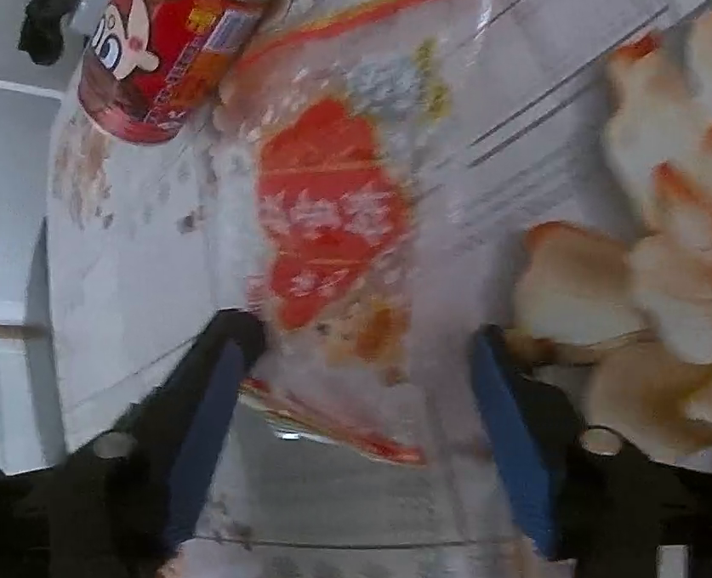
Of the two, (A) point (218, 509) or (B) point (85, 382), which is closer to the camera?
(A) point (218, 509)

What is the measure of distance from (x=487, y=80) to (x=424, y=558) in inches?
5.46

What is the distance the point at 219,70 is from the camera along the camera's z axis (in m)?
0.22

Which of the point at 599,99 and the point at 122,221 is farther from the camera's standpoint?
the point at 122,221

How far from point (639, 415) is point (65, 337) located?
46.7 centimetres

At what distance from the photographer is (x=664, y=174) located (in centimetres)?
9.8

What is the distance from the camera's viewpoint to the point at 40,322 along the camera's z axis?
2.697 ft

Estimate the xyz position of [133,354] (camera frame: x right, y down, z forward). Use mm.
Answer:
(-136, 44, 304)

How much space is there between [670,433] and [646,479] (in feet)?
0.11

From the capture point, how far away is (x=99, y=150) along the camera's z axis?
38.1 centimetres

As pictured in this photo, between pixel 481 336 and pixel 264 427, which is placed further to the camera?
pixel 264 427

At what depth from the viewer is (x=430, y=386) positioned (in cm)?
14.4

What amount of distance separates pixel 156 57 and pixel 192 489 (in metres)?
0.17

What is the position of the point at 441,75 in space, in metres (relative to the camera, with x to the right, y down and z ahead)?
(0.025, -0.061, 0.141)

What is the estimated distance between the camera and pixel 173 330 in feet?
0.86

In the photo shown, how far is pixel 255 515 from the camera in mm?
205

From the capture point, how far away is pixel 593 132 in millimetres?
110

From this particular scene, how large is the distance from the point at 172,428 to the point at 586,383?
0.291 ft

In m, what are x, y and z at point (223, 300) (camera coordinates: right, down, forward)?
(-0.058, 0.006, 0.225)

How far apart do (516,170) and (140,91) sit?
163 millimetres

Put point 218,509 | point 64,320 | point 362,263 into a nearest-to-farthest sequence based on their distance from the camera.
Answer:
point 362,263
point 218,509
point 64,320

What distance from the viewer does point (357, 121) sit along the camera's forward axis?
16.0 cm

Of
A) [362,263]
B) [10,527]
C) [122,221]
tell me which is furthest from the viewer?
[122,221]
